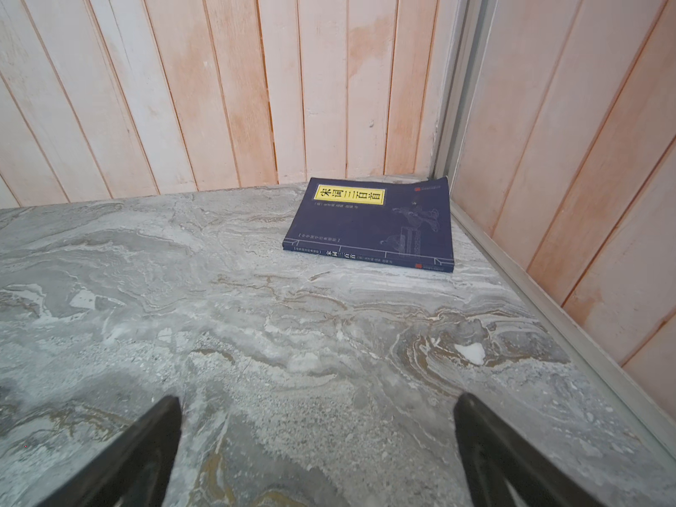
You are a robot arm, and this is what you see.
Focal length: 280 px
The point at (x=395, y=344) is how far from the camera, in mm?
Roughly 231 mm from the viewpoint.
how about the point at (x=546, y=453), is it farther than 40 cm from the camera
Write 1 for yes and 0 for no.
0
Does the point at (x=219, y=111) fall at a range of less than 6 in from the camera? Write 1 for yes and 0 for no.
0
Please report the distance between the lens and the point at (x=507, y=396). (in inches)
Depth: 7.9 in.
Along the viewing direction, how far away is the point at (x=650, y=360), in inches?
It's roughly 9.2 in from the lens.
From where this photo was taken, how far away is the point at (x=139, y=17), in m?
Somewhere near 0.331 m.
